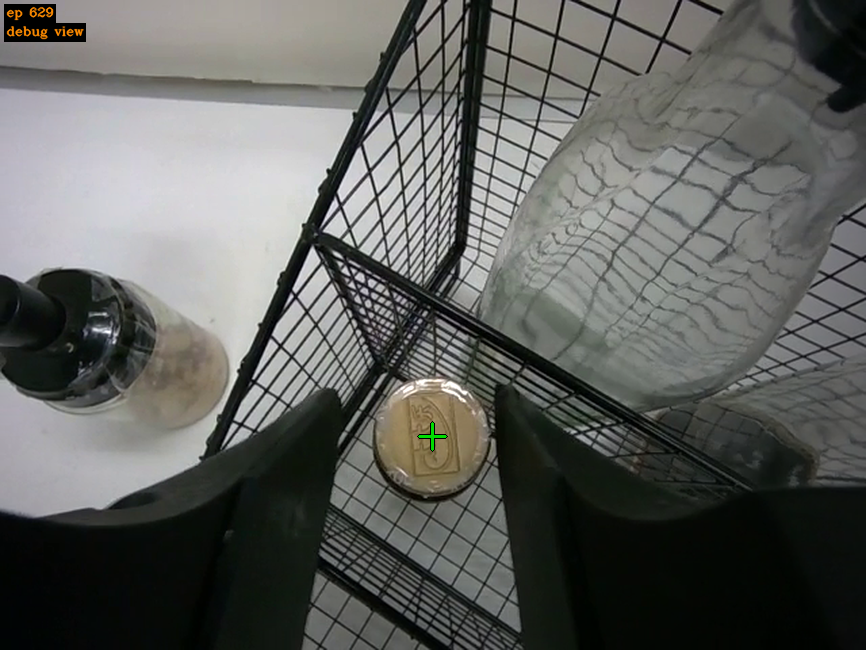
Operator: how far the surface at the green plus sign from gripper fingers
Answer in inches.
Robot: Approximately 1.0 inches.
